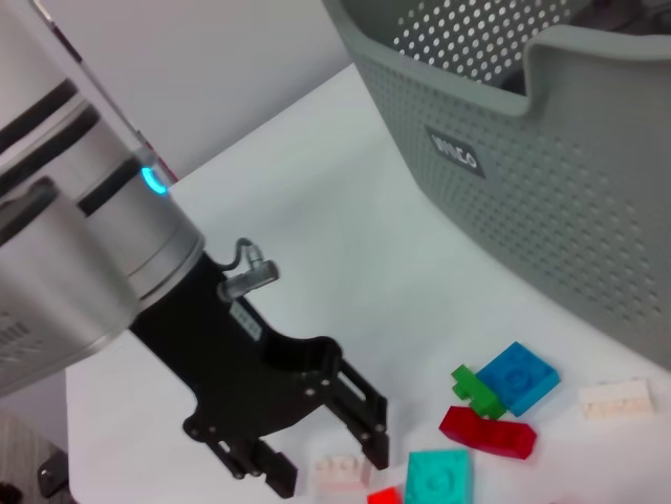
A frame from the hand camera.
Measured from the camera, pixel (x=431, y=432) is 13.9 in away.
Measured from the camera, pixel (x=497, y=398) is 13.1 in away.
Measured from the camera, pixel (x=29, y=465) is 68.2 in away.
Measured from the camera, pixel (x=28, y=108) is 8.4 in away.
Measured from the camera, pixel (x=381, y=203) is 20.8 in away.
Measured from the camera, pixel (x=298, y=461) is 15.0 in away.
